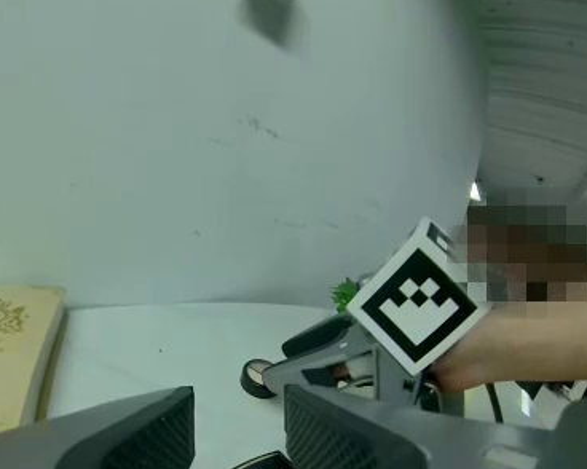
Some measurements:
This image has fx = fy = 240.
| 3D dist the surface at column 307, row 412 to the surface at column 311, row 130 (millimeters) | 477 |
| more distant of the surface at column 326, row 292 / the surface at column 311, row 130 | surface at column 326, row 292 |
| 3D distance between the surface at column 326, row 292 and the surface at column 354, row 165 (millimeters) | 344 |
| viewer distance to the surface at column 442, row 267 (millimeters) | 135 |
